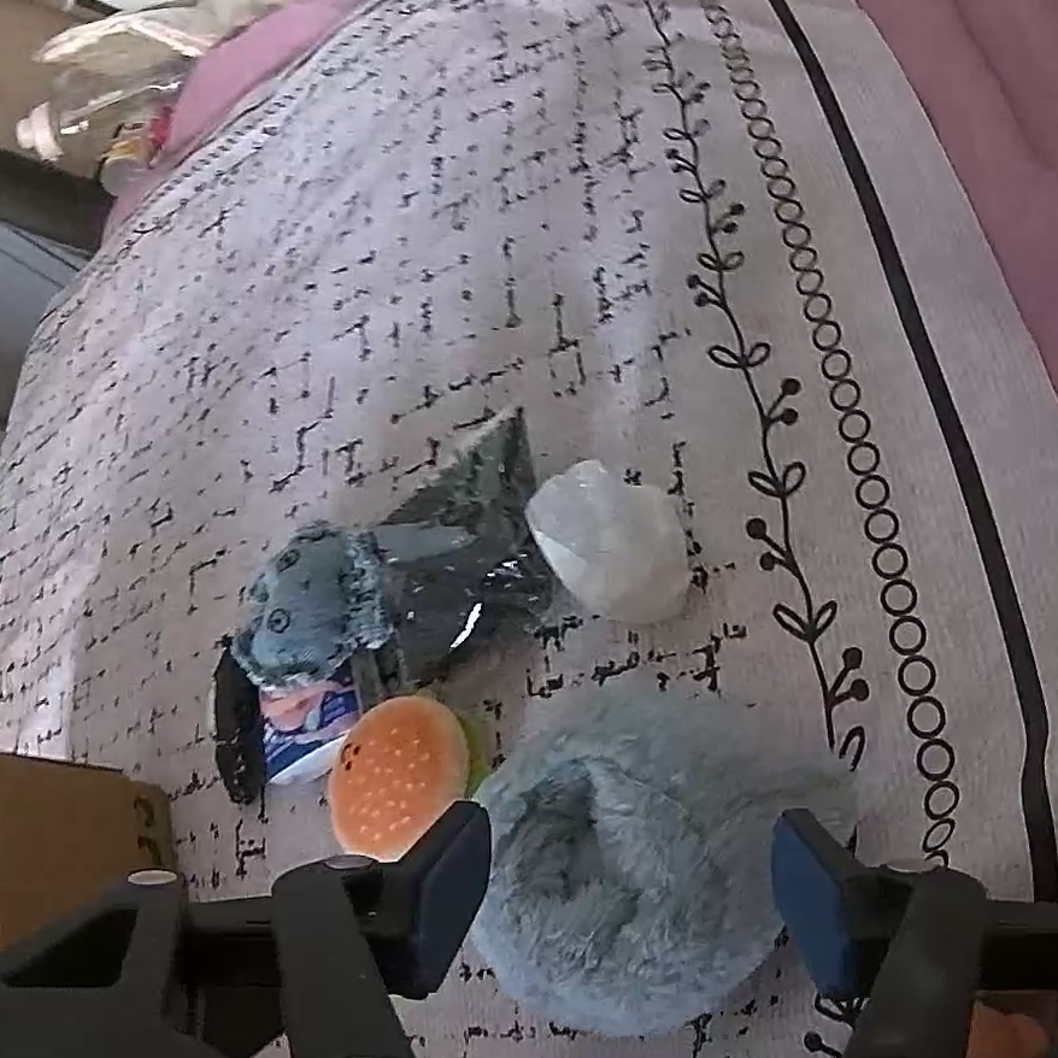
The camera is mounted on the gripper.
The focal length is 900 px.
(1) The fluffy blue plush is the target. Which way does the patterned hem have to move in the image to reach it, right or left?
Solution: left
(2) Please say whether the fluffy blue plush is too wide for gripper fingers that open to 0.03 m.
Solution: yes
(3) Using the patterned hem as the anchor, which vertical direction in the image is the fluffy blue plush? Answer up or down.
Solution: down
